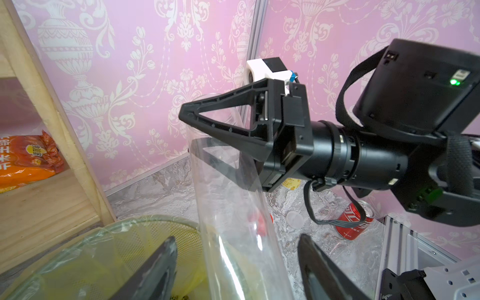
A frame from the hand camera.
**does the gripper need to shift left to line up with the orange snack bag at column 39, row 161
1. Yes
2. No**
1

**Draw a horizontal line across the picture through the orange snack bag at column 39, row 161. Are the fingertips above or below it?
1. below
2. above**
1

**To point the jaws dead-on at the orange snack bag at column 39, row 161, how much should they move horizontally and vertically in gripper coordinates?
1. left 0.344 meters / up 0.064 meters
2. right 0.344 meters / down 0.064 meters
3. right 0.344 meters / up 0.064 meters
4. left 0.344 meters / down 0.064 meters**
4

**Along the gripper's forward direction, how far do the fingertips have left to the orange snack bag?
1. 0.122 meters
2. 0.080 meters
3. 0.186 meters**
3

